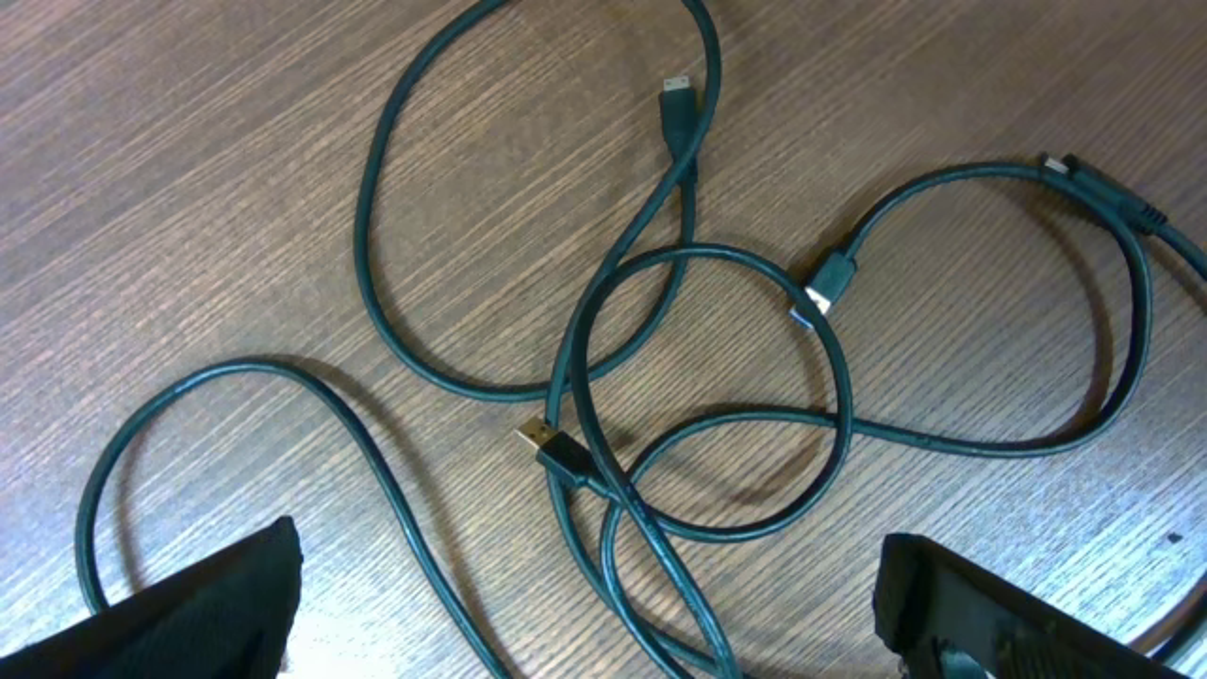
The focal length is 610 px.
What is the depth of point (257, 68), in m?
0.266
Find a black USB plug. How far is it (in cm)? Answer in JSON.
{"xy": [676, 100], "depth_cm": 25.2}
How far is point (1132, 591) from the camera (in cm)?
22.9
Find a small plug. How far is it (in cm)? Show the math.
Pixel: (1141, 215)
Endpoints: (1060, 160), (1158, 227)
Size in the image = √((1158 − 1060)² + (227 − 160)²) = 119 px
True size ≈ 4.5 cm
Distance = focal length × true size ÷ size in the image = 610 × 4.5 ÷ 119 = 23.1 cm
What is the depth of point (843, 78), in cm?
26.2
